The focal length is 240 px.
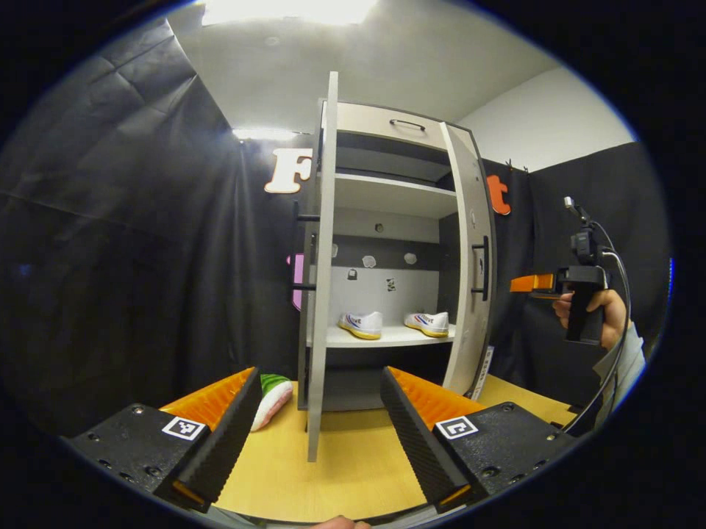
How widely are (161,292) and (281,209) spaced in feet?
2.368

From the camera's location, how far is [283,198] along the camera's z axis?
108.6 centimetres

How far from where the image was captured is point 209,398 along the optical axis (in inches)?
3.32

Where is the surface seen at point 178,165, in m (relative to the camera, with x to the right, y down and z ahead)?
(-0.554, -0.377, 0.543)

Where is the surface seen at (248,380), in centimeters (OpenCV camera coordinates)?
(-6.1, 8.0, 11.5)

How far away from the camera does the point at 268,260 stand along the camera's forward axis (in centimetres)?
106.6

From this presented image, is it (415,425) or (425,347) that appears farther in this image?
(425,347)

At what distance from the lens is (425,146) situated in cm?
61.9

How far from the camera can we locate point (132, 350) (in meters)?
0.356

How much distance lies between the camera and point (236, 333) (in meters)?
0.985

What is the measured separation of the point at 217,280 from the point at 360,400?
82.1 centimetres

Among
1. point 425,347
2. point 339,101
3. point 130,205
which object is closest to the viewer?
point 130,205

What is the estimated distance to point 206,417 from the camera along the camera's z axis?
6.8 cm

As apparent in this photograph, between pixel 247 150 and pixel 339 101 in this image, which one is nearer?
pixel 339 101

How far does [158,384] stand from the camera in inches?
17.11

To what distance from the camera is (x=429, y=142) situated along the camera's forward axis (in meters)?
0.613

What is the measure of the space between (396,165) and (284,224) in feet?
2.003

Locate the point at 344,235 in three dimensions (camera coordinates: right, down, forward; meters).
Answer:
(-0.029, -0.120, 0.849)

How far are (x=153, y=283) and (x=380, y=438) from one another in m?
0.810

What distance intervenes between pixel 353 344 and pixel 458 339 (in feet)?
0.802

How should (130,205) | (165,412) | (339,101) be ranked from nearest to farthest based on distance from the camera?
(165,412)
(130,205)
(339,101)

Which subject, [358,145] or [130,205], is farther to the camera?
[358,145]

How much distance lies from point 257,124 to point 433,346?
1653 millimetres
